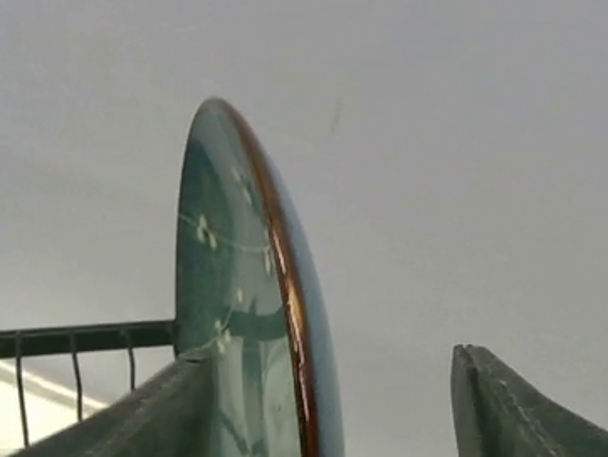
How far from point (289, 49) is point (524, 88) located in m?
0.12

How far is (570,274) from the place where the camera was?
0.34 metres

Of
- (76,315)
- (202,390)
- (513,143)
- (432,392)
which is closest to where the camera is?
(202,390)

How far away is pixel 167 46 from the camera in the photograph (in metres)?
0.37

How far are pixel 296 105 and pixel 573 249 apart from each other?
167mm

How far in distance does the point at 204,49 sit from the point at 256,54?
0.03 meters

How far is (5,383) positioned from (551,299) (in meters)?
0.47

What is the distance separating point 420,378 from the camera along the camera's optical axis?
42.9 centimetres

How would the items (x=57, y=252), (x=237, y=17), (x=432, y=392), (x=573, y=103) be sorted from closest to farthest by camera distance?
(x=573, y=103)
(x=237, y=17)
(x=432, y=392)
(x=57, y=252)

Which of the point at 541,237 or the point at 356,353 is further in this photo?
the point at 356,353

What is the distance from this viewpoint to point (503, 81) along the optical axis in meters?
0.31

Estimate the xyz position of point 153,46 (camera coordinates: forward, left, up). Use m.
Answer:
(0.377, 0.081, 0.099)

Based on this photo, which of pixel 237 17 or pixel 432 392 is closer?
pixel 237 17

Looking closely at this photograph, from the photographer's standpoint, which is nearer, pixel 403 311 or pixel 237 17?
pixel 237 17

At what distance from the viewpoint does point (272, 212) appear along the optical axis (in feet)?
0.48

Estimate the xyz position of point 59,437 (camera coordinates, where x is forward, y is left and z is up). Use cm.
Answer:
(9.7, 3.5, -3.0)

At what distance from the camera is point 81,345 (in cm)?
32.9

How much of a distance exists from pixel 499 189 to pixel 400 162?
5.4cm

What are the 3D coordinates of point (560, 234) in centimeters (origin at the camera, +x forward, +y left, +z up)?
(33.6, -13.5, -0.3)

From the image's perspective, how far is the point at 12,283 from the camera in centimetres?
54.6

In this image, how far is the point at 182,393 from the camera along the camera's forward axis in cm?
11.8

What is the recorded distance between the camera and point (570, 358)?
0.37 metres

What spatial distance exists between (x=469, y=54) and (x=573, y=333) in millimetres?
170
